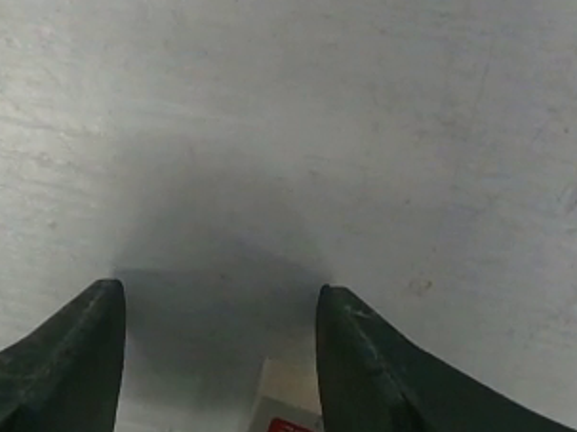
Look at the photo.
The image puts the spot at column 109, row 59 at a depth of 13.4 centimeters.
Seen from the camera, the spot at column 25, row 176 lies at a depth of 14.0 centimeters.
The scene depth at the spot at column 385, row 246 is 14.8 centimeters.
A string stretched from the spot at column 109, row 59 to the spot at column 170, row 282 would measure 4.5 centimeters.
